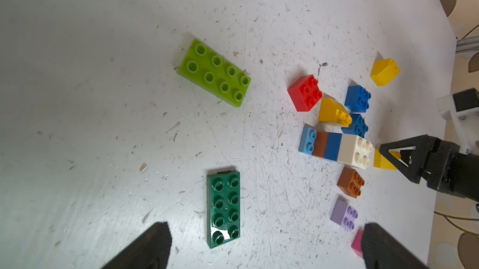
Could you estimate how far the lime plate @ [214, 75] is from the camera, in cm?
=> 18.1cm
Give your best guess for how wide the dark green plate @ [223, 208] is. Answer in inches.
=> 1.3in
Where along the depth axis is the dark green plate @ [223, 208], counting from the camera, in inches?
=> 7.6in
